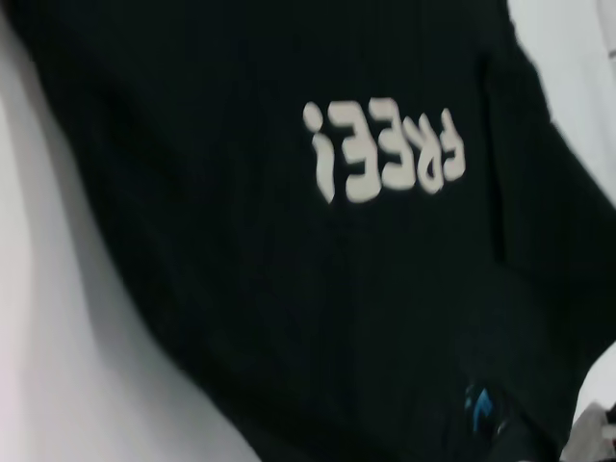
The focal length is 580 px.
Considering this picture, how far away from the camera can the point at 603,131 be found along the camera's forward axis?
0.747m

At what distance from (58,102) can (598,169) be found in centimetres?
64.8

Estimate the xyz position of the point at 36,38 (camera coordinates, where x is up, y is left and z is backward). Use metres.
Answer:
(0.068, 0.091, -0.203)

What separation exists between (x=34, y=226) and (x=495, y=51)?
16.04 inches

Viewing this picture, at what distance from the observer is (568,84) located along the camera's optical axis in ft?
2.199

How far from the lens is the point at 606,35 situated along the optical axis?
866mm

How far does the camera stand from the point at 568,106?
25.69 inches

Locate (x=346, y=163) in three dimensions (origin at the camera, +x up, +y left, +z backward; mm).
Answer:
(38, -24, -314)

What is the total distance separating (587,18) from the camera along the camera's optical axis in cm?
79.9

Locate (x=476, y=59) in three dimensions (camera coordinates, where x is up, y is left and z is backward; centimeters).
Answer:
(13.9, -13.9, -46.7)

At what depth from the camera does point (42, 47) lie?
20.5 centimetres

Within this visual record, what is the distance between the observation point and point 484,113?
1.501 feet

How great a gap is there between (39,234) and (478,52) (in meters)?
0.386

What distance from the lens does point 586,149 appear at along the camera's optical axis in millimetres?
671

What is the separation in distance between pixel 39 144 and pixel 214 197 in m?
0.069

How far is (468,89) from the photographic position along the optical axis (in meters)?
0.446
